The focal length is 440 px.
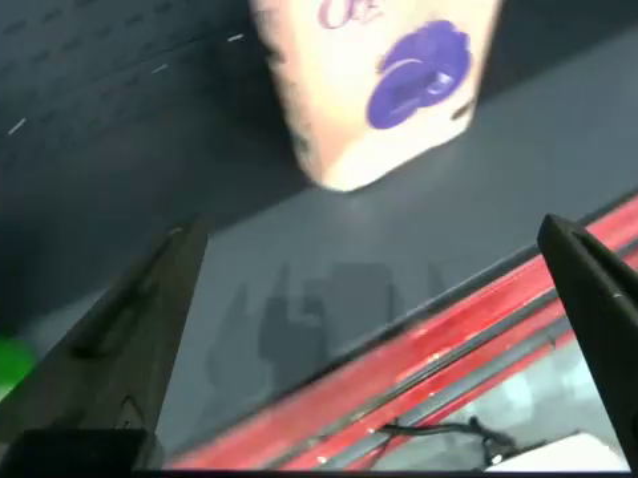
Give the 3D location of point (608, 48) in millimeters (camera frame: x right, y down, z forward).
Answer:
(274, -180, 396)

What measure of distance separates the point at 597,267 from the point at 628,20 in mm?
454

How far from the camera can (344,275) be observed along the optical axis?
12.52 inches

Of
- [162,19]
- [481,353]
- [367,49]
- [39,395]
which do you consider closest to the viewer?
[39,395]

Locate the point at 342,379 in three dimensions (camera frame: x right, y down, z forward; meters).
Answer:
(0.016, 0.093, 0.283)

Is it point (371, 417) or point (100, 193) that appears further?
point (100, 193)

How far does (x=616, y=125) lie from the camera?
350mm

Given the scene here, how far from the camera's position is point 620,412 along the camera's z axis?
0.085 metres

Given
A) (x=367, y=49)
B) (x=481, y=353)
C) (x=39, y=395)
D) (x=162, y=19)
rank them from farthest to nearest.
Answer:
(x=162, y=19) > (x=481, y=353) > (x=367, y=49) > (x=39, y=395)

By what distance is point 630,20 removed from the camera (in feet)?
1.348

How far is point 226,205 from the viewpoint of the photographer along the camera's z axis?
367 mm

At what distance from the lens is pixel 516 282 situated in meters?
0.301

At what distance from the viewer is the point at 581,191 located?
32.2 cm

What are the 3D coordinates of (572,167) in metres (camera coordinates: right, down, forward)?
(0.202, -0.057, 0.335)

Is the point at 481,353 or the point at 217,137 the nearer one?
the point at 481,353

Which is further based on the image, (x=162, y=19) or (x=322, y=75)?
(x=162, y=19)

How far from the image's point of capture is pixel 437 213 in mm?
331

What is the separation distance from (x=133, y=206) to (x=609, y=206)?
15.12 inches

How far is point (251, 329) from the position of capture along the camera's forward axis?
309 millimetres

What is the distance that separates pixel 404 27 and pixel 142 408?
22.8 cm

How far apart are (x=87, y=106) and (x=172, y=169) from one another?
9.0 cm

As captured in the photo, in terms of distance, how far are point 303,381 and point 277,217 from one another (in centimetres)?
13.3

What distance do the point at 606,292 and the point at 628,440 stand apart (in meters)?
0.030
